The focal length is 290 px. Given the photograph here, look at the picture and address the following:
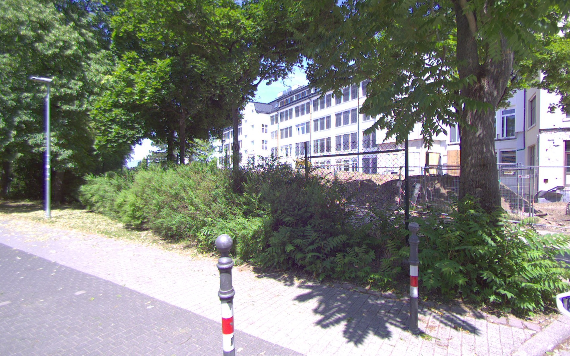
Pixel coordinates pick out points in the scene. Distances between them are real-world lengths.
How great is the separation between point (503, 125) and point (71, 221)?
43930 mm

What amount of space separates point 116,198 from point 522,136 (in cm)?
3462

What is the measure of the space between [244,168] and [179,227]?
6.43ft

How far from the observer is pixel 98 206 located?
10182 mm

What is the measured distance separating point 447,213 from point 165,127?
11.8 meters

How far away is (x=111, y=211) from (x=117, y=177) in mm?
1179

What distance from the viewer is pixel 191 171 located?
7195 millimetres

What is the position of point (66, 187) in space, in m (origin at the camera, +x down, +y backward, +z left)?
(0.39, -15.55, 11.76)

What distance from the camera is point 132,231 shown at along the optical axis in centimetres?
736

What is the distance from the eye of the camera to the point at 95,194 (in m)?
10.7

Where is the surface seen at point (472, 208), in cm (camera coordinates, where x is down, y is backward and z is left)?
(37, -403, -255)

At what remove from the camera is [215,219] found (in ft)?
17.9

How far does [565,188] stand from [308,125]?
41915mm

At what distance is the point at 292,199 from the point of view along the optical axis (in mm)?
4975

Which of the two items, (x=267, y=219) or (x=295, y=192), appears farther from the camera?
(x=295, y=192)

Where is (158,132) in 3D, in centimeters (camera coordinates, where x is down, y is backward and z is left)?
(-194, -1247, 550)

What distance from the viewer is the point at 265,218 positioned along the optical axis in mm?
4756

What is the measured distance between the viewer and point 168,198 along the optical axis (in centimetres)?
661

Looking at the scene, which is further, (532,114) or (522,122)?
(522,122)

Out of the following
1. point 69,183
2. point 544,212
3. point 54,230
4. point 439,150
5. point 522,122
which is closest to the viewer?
point 54,230

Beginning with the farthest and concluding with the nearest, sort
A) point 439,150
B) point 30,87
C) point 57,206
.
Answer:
1. point 439,150
2. point 57,206
3. point 30,87

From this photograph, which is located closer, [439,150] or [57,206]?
[57,206]

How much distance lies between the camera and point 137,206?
25.3ft
